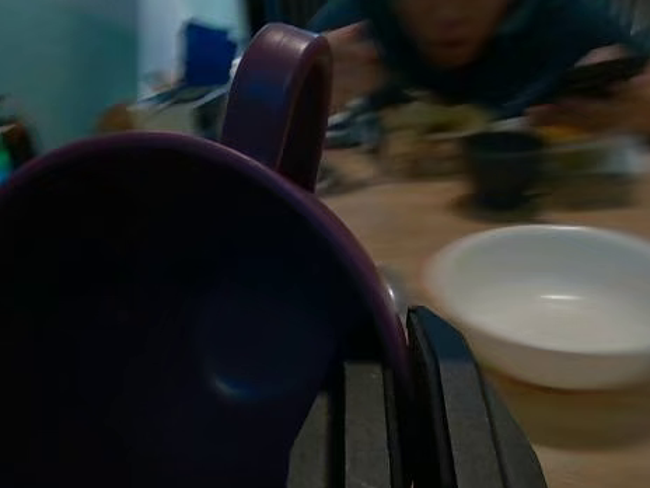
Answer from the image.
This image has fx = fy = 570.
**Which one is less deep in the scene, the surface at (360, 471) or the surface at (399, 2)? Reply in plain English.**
The nearer to the camera, of the surface at (360, 471) and the surface at (399, 2), is the surface at (360, 471).

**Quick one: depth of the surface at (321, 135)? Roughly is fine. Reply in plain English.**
Seen from the camera, the surface at (321, 135) lies at a depth of 13 cm.

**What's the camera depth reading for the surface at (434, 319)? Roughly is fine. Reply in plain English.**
From where the picture was taken, the surface at (434, 319) is about 10 cm away.

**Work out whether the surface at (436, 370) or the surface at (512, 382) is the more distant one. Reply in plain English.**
Of the surface at (436, 370) and the surface at (512, 382), the camera is farther from the surface at (512, 382).

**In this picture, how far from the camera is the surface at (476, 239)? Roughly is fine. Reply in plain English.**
The estimated depth of the surface at (476, 239) from the camera is 38 cm.

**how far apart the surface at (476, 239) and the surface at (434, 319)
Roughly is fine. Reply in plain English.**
Taking depth into account, the surface at (476, 239) and the surface at (434, 319) are 29 cm apart.

